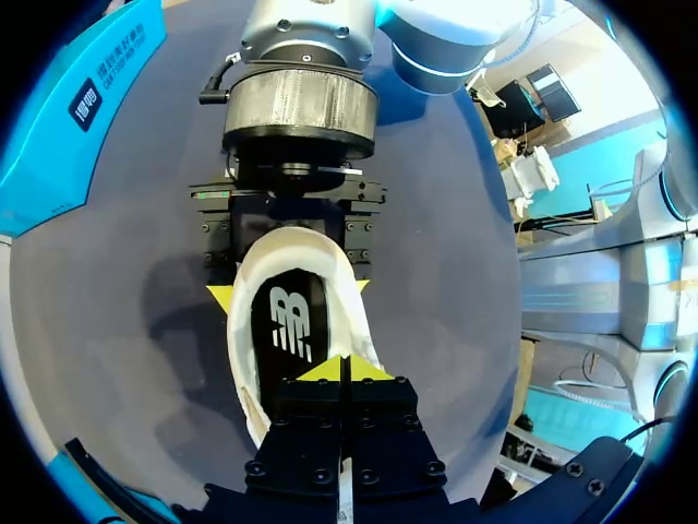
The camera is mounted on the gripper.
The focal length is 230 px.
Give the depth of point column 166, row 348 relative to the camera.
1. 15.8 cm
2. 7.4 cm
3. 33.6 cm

1

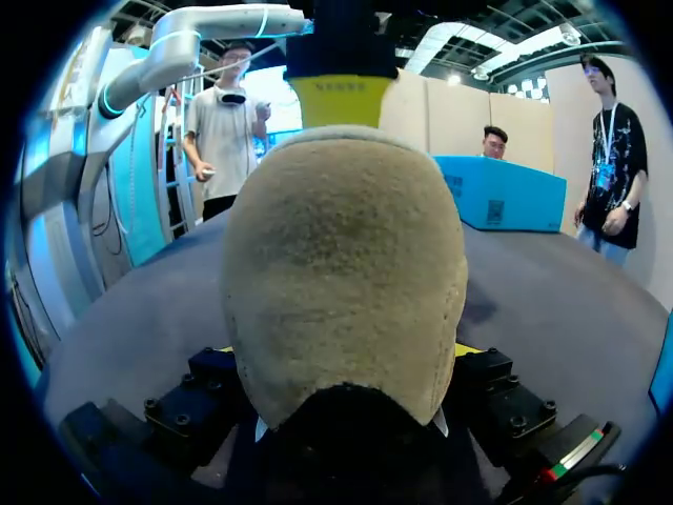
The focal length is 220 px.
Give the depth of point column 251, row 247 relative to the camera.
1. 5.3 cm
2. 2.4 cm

1

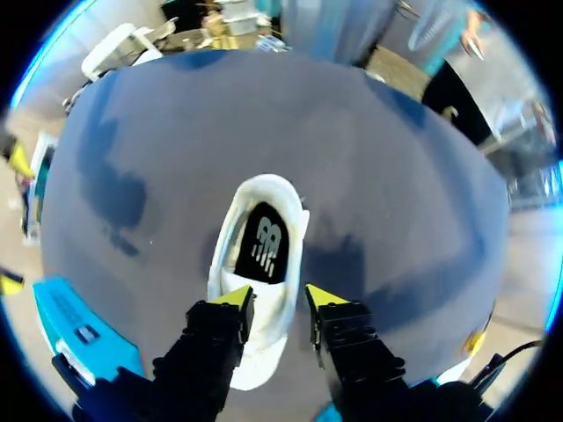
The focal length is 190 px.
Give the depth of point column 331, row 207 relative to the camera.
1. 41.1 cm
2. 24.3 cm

2

